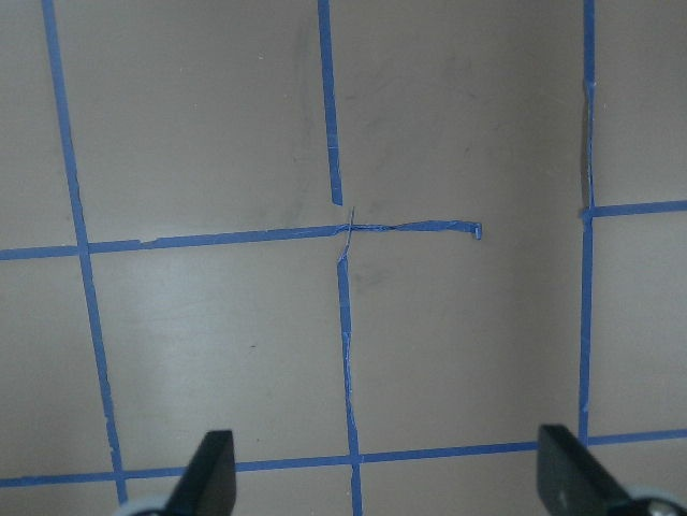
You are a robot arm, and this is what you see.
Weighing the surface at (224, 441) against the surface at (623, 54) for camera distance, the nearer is the surface at (224, 441).
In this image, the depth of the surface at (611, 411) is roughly 20 inches.
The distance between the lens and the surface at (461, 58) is 18 inches.
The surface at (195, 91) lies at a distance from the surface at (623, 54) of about 15 inches.
